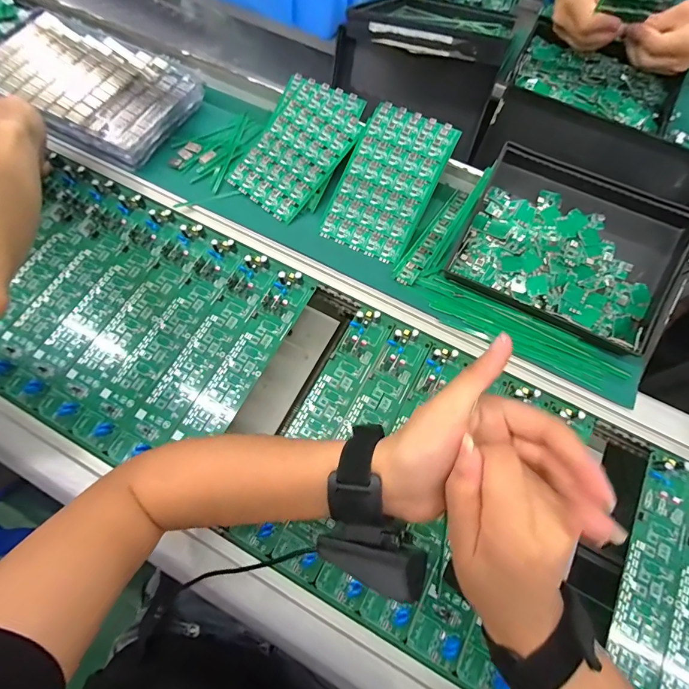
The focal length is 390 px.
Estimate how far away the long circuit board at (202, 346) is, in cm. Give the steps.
Opposite edges: (266, 257), (114, 464)
True span: about 29.0 cm
Apparent span = sqrt((266 - 114)^2 + (464 - 257)^2) = 257 px
Distance from the camera = focal length * true span / apparent span = 390 * 29.0 / 257 = 44.0 cm
